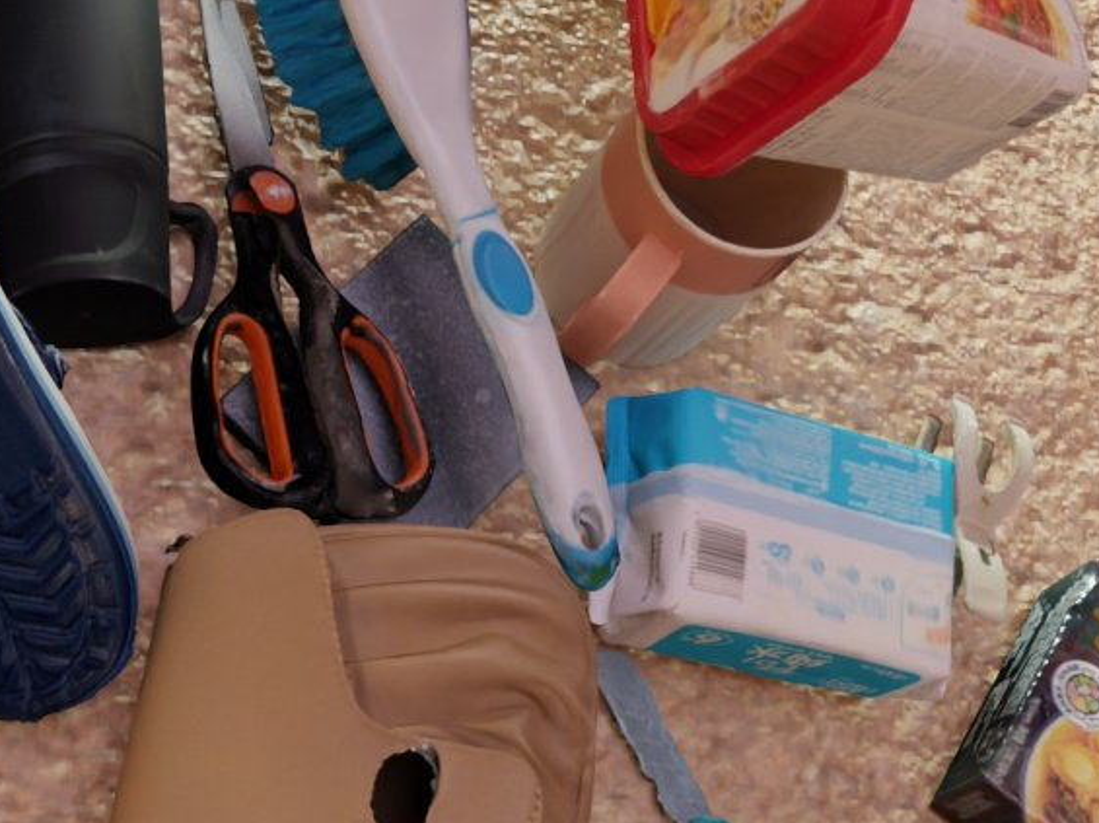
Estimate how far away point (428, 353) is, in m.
0.65
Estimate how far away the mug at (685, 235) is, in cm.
66.0
